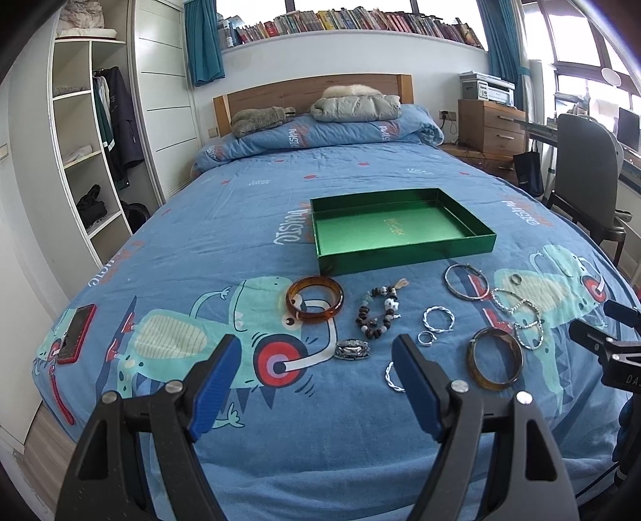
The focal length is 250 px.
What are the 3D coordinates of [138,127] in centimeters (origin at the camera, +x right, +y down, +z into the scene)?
(-110.0, -87.6, 102.1)

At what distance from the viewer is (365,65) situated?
1.399 metres

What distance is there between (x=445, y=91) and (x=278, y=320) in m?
2.258

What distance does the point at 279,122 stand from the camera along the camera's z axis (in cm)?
131.7

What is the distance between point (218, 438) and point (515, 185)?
2400 millimetres

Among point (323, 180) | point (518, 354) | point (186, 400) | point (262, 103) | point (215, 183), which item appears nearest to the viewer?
point (186, 400)

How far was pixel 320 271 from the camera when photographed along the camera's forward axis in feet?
1.130

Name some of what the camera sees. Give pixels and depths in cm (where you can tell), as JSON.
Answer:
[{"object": "green tray", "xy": [405, 251], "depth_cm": 33.4}, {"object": "amber bangle", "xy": [315, 299]}, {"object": "bed", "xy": [200, 241], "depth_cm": 50.9}, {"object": "beaded bracelet", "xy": [377, 313]}]

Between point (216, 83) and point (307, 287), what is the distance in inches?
81.91

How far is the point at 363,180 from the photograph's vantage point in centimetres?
70.5

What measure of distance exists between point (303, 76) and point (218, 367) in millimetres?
2070

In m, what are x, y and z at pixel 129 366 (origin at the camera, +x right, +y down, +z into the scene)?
(-0.263, 0.135, 0.251)

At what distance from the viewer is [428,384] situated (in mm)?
73

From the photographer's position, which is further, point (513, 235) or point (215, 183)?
point (215, 183)

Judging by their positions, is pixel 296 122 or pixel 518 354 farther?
pixel 296 122

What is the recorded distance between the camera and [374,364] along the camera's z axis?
0.239 meters

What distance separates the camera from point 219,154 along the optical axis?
4.310ft

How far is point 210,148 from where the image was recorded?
1317 mm
